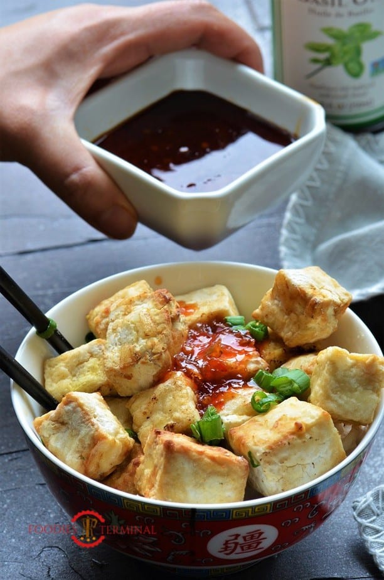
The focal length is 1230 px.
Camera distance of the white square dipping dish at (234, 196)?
Depth: 19 in.
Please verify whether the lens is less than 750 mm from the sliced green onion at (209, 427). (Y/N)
Y
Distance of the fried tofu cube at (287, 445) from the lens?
Looks like 15 in.
